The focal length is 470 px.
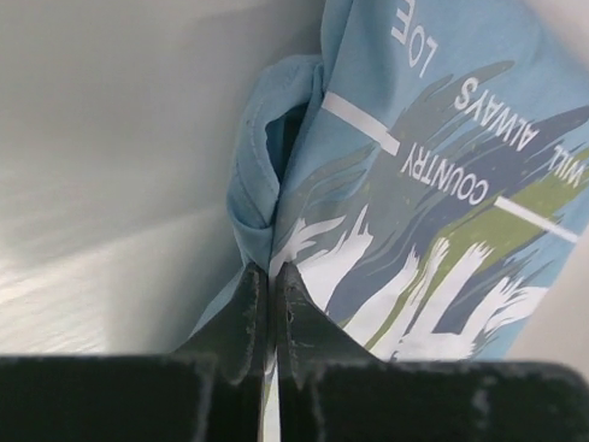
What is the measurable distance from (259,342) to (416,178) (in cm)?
12.9

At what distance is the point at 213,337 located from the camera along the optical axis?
0.087 metres

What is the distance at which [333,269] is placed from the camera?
0.176 meters

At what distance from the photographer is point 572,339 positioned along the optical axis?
46.1 cm

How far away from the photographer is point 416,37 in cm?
16.7

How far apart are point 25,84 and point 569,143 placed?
0.848 ft

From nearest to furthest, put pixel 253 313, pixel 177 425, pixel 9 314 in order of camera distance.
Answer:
pixel 177 425, pixel 253 313, pixel 9 314

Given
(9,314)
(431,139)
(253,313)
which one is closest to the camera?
(253,313)

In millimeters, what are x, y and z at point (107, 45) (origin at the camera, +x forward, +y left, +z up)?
(125, 52, 48)

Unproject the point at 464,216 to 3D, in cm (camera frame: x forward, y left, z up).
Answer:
(22.5, -8.0, 0.2)

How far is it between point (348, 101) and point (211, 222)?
0.064m

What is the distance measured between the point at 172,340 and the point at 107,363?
0.151 metres

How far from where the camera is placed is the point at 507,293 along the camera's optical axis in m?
0.273

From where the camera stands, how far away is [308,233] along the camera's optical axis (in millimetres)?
157

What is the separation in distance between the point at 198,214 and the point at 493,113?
0.459 ft

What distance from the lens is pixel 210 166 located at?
158 mm

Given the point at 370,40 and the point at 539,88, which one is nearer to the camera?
the point at 370,40

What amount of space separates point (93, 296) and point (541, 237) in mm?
244

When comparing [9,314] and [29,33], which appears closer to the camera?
[29,33]

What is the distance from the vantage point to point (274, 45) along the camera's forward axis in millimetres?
154

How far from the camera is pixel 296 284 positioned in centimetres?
12.5

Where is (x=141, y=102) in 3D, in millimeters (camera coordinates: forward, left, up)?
(137, 46, 35)

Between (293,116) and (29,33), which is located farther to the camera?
(293,116)
